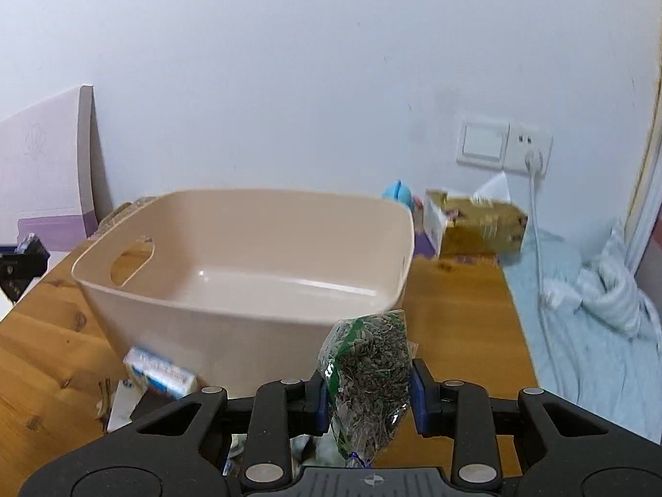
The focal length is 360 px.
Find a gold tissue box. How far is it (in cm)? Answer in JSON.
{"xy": [466, 225], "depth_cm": 47.9}
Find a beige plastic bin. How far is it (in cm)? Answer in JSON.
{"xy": [248, 277], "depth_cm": 44.0}
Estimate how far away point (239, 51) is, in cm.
52.0
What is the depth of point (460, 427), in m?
0.075
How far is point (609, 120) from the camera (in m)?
0.522
